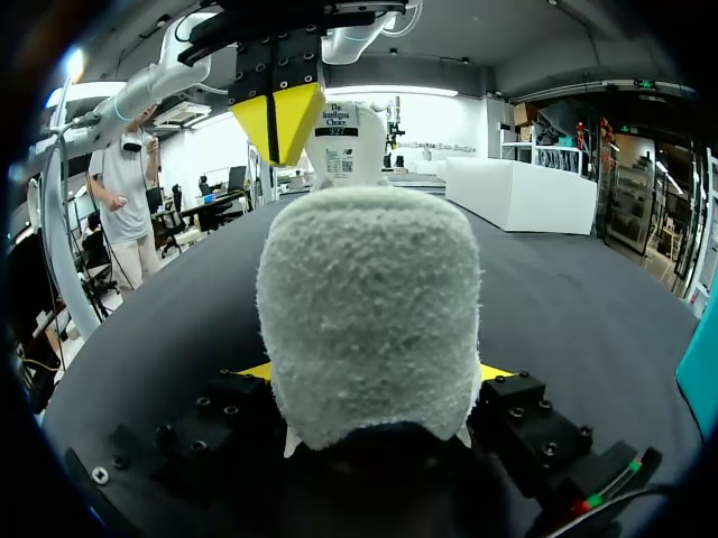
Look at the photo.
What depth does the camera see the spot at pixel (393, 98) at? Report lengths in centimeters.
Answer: approximately 130.4 centimeters
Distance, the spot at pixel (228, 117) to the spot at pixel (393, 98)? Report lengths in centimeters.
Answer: approximately 449.4 centimeters
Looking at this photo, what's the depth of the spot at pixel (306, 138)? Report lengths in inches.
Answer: approximately 3.7 inches
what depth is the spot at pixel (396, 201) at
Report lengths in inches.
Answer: approximately 2.0 inches
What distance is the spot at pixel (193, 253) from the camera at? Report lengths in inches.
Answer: approximately 14.4 inches
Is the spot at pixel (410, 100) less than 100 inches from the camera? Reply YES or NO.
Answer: NO
